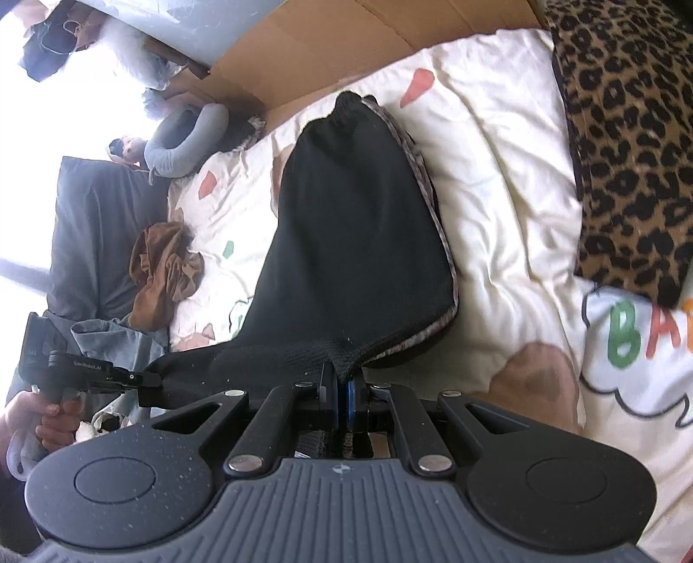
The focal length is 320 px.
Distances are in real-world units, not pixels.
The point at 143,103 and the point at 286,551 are 109.0 cm apart.
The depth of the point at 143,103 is 70.5 cm.
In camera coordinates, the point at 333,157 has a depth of 39.9 cm.
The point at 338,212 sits 37.7 cm from the camera.
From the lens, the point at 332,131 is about 41.3 cm away.
